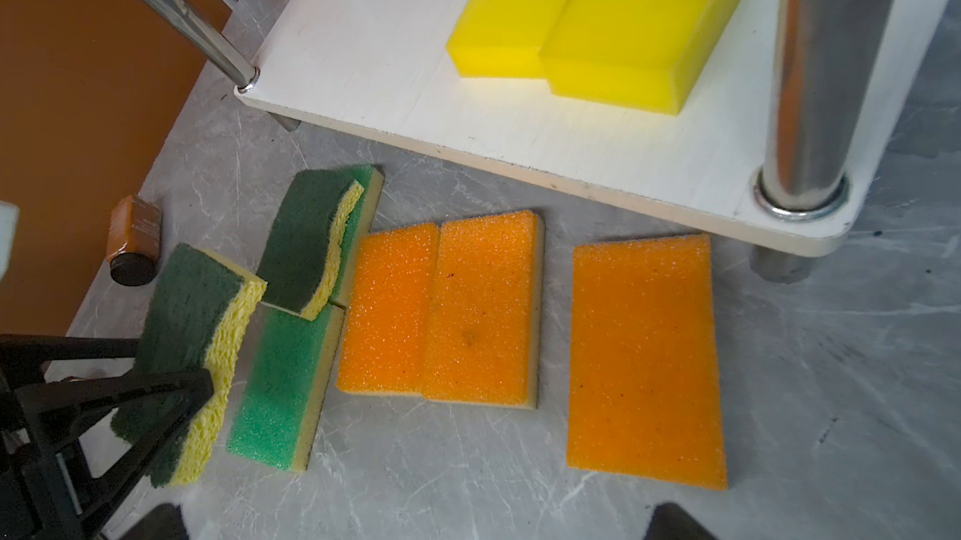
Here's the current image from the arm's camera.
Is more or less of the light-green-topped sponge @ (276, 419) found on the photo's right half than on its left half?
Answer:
Less
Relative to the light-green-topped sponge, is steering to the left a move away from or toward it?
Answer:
Toward
